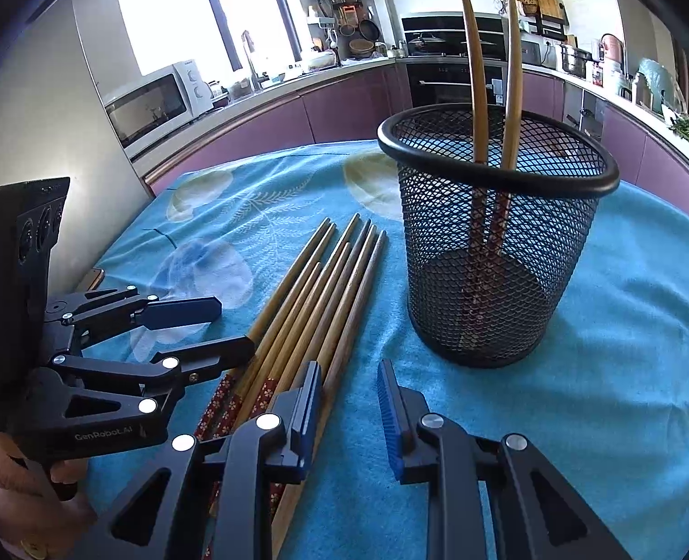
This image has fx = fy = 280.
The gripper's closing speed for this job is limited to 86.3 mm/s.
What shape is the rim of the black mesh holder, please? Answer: The rim is round.
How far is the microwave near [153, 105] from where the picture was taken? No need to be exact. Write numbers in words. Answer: Sixty-one centimetres
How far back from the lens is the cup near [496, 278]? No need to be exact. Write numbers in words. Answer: Eight centimetres
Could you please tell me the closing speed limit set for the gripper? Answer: 86.3 mm/s
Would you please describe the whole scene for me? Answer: A robot gripper reaches over a table in a kitchen, where a group of wooden chopsticks lies beside a black mesh holder with more chopsticks standing in it. Another black gripper, partly held by a hand, is visible on the left. Purple cabinets, a sink and a microwave can be seen in the background.
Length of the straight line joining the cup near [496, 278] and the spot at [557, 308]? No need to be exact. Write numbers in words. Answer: Eight centimetres
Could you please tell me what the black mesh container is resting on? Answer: A blue patterned cloth
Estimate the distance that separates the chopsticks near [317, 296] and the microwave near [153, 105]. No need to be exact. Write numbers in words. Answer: Ninety-five centimetres
